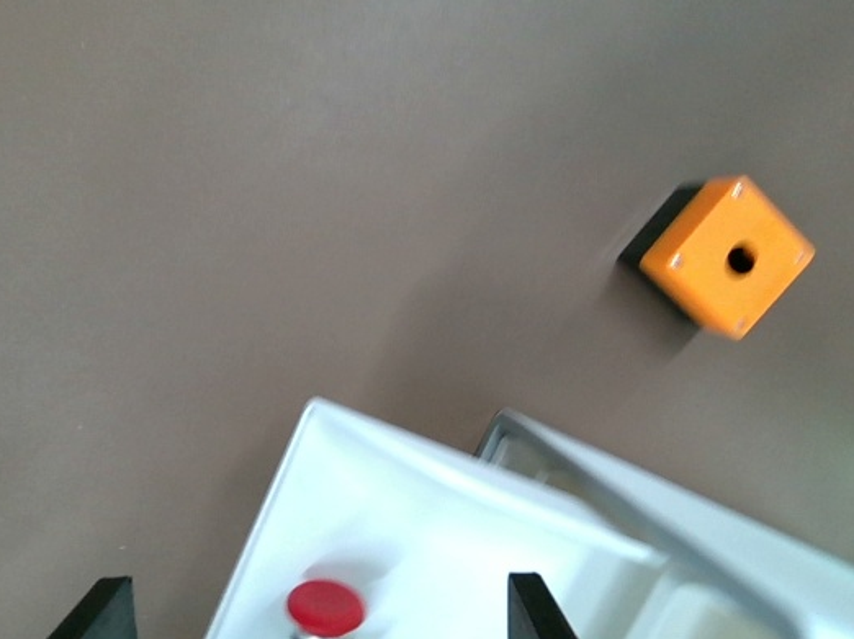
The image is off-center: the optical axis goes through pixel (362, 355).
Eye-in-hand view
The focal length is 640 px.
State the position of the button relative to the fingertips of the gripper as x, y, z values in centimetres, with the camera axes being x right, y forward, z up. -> (-0.7, 13.3, -6.0)
